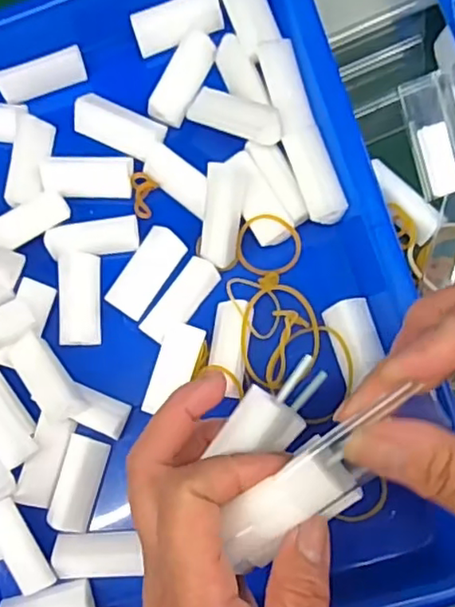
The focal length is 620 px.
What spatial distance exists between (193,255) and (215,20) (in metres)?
0.121

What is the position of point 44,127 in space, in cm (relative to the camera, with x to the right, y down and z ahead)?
(-9.7, -9.1, 33.2)

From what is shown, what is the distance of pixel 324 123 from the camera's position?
1.018 ft

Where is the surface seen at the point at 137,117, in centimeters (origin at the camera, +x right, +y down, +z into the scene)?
(-4.7, -9.3, 32.6)

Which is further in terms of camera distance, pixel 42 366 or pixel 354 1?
pixel 354 1

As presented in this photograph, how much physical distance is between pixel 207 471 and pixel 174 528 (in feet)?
0.067

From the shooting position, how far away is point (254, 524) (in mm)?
203

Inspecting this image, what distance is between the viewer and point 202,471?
192mm

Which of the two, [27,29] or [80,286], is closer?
[80,286]

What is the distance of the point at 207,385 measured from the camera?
230mm

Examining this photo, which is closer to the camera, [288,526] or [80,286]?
[288,526]

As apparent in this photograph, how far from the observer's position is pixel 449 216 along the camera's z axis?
1.026ft

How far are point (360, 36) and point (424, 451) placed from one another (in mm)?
246

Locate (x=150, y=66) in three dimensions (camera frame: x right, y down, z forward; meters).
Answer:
(-0.042, -0.124, 0.346)

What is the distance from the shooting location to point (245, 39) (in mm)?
322

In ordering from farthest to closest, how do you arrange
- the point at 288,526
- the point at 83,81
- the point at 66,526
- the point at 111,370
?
the point at 83,81 → the point at 111,370 → the point at 66,526 → the point at 288,526

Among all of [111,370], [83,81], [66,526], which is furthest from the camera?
[83,81]

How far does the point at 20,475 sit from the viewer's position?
28.3cm

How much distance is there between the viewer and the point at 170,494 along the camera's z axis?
0.190 m

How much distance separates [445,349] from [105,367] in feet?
0.596

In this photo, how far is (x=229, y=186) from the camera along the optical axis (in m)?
0.293

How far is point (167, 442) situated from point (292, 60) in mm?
202

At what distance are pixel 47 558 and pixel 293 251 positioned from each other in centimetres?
19.0
